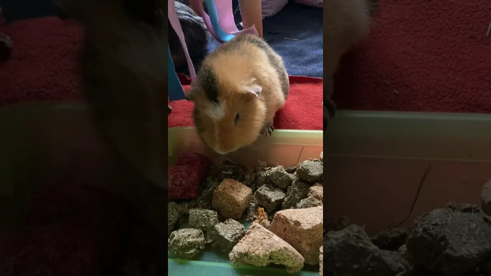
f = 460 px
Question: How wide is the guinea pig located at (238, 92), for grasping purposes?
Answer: ~106 millimetres

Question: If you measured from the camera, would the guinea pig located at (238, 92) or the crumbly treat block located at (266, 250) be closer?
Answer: the crumbly treat block

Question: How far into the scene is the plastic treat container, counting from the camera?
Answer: ~582 millimetres

